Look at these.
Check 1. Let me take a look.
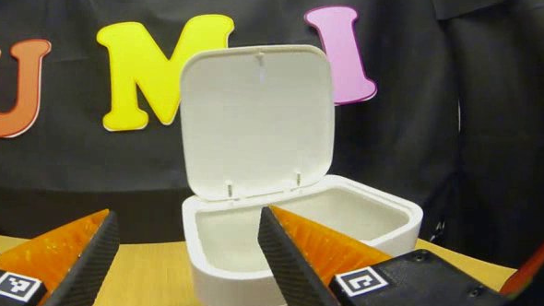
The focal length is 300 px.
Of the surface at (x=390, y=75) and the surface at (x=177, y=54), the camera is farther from the surface at (x=390, y=75).
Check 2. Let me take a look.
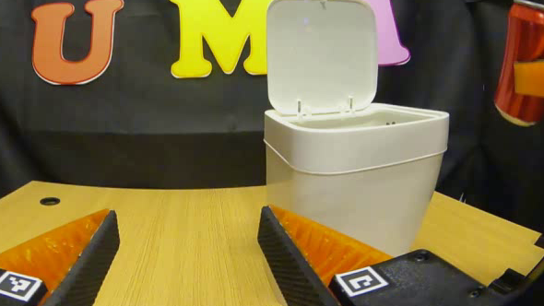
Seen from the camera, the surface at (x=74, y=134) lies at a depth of 0.639m.
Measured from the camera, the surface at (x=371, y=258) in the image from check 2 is 0.112m away.
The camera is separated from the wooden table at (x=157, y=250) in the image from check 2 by 0.455m.
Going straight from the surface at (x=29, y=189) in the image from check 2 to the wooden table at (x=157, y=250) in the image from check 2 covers 0.438m.
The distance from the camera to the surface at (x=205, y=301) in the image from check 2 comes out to 0.348m.
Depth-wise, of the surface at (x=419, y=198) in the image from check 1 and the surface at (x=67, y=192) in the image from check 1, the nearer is the surface at (x=67, y=192) in the image from check 1.
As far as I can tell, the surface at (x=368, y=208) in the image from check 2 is 0.282m from the camera.
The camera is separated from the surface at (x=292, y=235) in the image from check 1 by 0.135m.
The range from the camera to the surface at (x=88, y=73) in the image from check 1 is 0.555m.
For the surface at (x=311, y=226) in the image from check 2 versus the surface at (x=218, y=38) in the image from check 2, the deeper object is the surface at (x=218, y=38) in the image from check 2.
